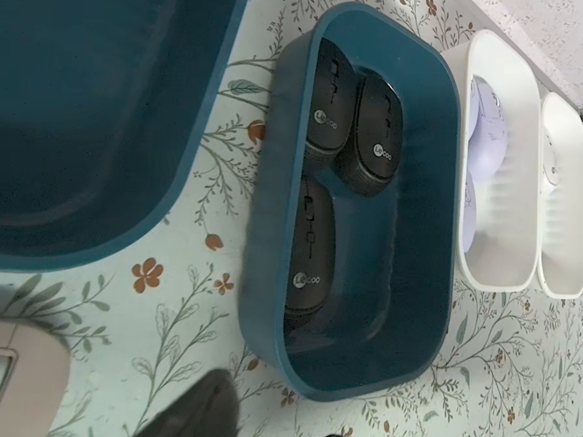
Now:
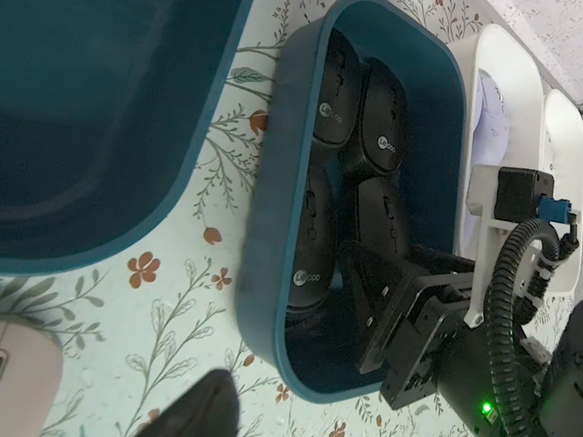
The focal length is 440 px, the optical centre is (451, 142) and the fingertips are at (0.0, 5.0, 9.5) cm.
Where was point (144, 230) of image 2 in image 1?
[145, 229]
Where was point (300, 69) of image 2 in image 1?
[293, 78]
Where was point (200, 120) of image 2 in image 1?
[196, 124]
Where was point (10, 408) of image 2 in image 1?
[20, 405]
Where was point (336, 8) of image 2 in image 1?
[326, 17]
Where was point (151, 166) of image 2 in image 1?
[150, 170]
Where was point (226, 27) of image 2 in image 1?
[218, 37]
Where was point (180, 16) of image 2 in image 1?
[176, 31]
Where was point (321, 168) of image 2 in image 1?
[319, 175]
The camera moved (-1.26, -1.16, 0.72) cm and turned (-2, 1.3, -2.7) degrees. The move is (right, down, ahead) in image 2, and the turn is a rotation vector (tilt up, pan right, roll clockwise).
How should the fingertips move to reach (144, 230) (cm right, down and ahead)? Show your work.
In image 1: (145, 229)
Lens distortion: small
With the camera's turn undone = (145, 229) rotated by (2, -1.3, 2.7) degrees = (128, 200)
Shift in y = 200 - 230 = -30 px
Pixels from centre = 200 - 142 = 58 px
Depth = (focal length * move down - pixels from centre * move ahead) / shift = (440 * (-1.16) - 58 * 0.72) / (-30) = (-510.4 - 41.76) / (-30) = -552.16 / (-30) = 18.4 cm
Right of the camera ≈ -12.8 cm
Down from the camera ≈ 3.5 cm
From the fingertips = (right, down, depth) - fingertips = (-12.8, 3.5, 18.4) - (0.0, 5.0, 9.5) = (-12.8, -1.5, 8.9) cm
Would closing now pinch that exact spot? no
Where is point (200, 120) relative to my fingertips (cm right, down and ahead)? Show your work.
In image 1: (196, 124)
Lens distortion: small
With the camera's turn undone = (196, 124) rotated by (2, -1.3, 2.7) degrees = (183, 96)
Shift in y = 96 - 120 = -24 px
Pixels from centre = 96 - 142 = -46 px
Depth = (focal length * move down - pixels from centre * move ahead) / shift = (440 * (-1.16) - (-46) * 0.72) / (-24) = (-510.4 - (-33.12)) / (-24) = -477.28 / (-24) = 19.9 cm
Right of the camera = (x - centre x) * depth / focal length = (200 - 451) * 19.9 / 440 = -11.4 cm
Down from the camera = (y - centre y) * depth / focal length = (120 - 142) * 19.9 / 440 = -1.0 cm
From the fingertips = (right, down, depth) - fingertips = (-11.4, -1.0, 19.9) - (0.0, 5.0, 9.5) = (-11.4, -6.0, 10.4) cm
Would closing now pinch that exact spot? no
